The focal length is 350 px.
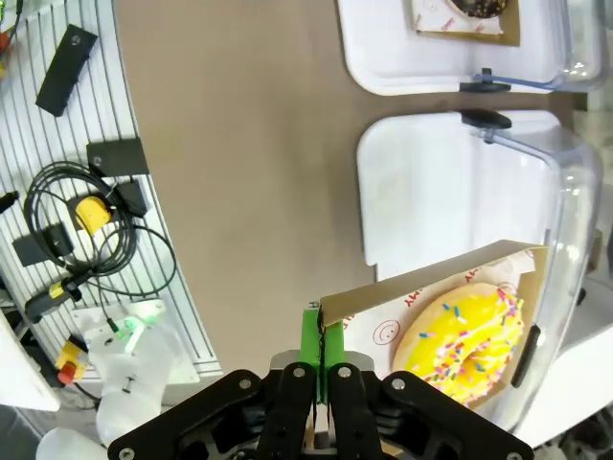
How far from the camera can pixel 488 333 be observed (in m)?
0.168

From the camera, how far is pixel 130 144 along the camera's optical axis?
0.485m

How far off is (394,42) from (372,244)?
24.6cm

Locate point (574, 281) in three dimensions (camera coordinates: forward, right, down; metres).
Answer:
(0.288, 0.281, 0.044)

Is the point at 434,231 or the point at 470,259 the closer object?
the point at 470,259

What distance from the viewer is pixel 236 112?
363 mm

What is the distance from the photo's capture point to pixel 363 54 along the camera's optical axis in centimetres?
33.4

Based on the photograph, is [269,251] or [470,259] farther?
[269,251]

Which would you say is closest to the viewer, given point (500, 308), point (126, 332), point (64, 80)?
point (500, 308)

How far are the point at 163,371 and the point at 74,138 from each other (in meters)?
0.463

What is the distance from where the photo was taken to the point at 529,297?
0.183m

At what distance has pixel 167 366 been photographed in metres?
0.630

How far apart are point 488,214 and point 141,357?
0.636 m

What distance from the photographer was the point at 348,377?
0.325 ft

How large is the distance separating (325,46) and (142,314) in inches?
22.91

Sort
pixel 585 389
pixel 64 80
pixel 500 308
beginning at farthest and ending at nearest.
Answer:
1. pixel 585 389
2. pixel 64 80
3. pixel 500 308

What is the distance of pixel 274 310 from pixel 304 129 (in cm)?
25.5

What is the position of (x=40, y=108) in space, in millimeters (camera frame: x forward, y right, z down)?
(441, -462, -227)

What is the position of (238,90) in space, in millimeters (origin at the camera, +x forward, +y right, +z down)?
(352, -77, -164)

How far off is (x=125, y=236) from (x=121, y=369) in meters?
0.243

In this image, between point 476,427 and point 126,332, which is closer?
point 476,427

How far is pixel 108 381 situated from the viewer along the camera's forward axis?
1.686ft

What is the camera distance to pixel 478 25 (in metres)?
0.320
